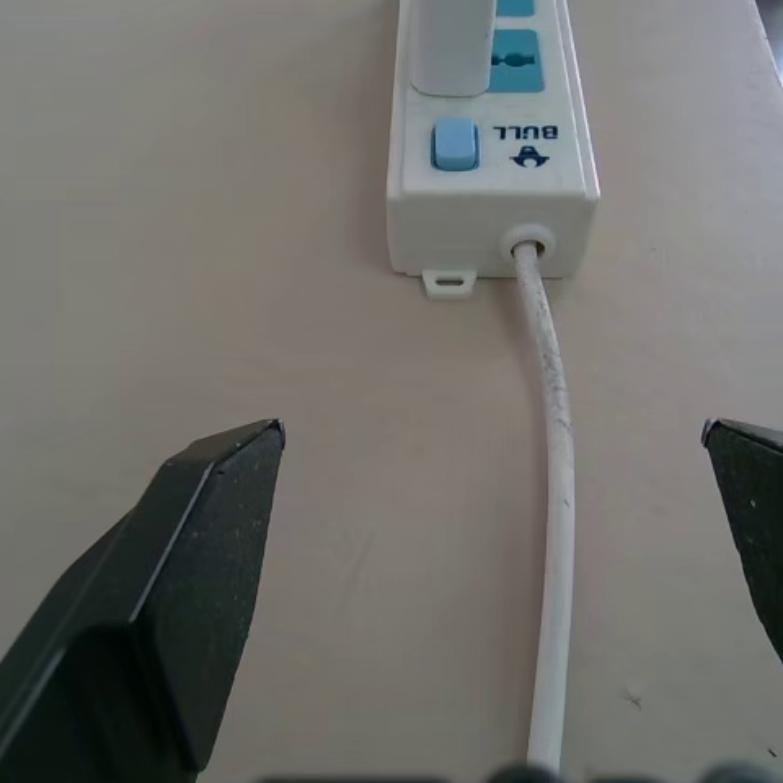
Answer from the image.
Before I do anything, I need to know how wide the blue switch @ (455, 145) is. (Unit: cm) -> 1.3 cm
what depth is the blue switch @ (455, 145) at
(Unit: cm) -> 17.1 cm
